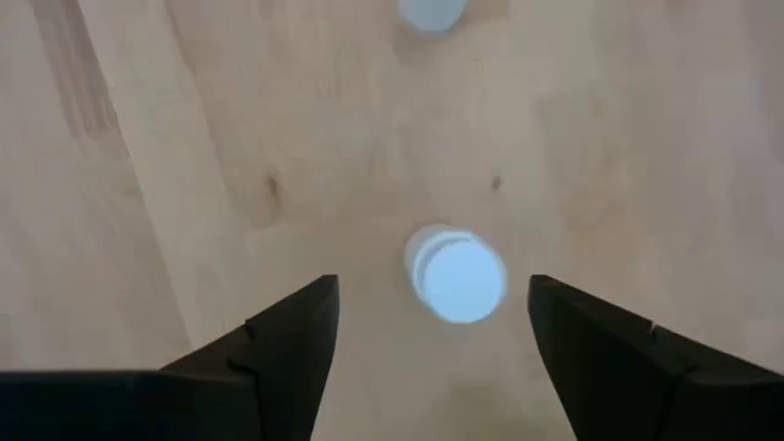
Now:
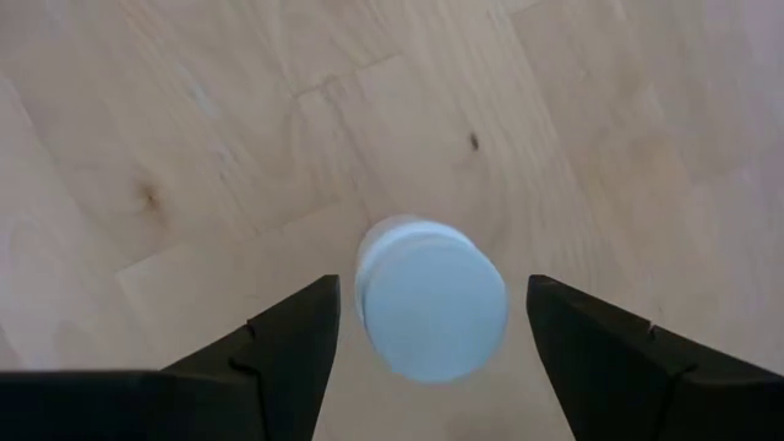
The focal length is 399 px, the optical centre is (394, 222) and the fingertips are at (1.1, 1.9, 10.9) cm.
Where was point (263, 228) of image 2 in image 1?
[345, 220]
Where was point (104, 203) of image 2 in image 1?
[243, 186]
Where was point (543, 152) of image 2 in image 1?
[541, 197]
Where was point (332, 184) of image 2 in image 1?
[397, 196]
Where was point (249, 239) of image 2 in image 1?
[334, 226]
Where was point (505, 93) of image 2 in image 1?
[523, 153]
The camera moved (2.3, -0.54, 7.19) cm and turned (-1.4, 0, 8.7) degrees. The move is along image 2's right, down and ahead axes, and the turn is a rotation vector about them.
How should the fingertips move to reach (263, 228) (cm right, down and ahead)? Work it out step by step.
Match in image 1: (345, 220)
Lens distortion: small
With the camera's turn undone = (345, 220) rotated by (1.4, 0, -8.7) degrees = (345, 218)
Disparity in x = 345 - 263 = 82 px
Pixels from centre = 345 - 394 = -49 px
Depth = (focal length · move right - pixels from centre · move ahead) / disparity = (399 · 2.3 - (-49) · 7.19) / 82 = (917.7 - (-352.31)) / 82 = 1270.01 / 82 = 15.5 cm
Right of the camera = (x - centre x) · depth / focal length = (263 - 394) · 15.5 / 399 = -5.1 cm
Down from the camera = (y - centre y) · depth / focal length = (228 - 222) · 15.5 / 399 = 0.2 cm
From the fingertips = (right, down, depth) - fingertips = (-5.1, 0.2, 15.5) - (1.1, 1.9, 10.9) = (-6.2, -1.7, 4.6) cm
Would closing now pinch that exact spot? no
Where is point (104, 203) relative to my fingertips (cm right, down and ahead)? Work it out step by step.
Match in image 1: (243, 186)
Lens distortion: small
With the camera's turn undone = (243, 186) rotated by (1.4, 0, -8.7) degrees = (238, 200)
Disparity in x = 238 - 104 = 134 px
Pixels from centre = 238 - 394 = -156 px
Depth = (focal length · move right - pixels from centre · move ahead) / disparity = (399 · 2.3 - (-156) · 7.19) / 134 = (917.7 - (-1121.64)) / 134 = 2039.34 / 134 = 15.2 cm
Right of the camera ≈ -11.2 cm
Down from the camera ≈ -0.7 cm
From the fingertips = (right, down, depth) - fingertips = (-11.2, -0.7, 15.2) - (1.1, 1.9, 10.9) = (-12.3, -2.6, 4.3) cm
Would closing now pinch that exact spot? no
